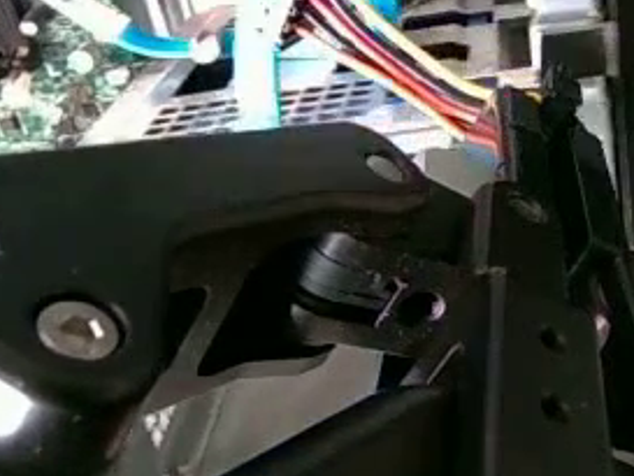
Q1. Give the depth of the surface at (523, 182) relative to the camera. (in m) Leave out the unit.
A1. 0.133

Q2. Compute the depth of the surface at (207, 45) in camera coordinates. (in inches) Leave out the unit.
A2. 10.5

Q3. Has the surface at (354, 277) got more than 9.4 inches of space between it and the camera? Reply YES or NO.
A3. NO

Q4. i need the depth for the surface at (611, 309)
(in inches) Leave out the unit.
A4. 4.6

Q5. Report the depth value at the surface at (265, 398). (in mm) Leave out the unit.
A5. 280

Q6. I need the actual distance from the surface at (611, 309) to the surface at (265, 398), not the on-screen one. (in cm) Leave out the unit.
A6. 17.5

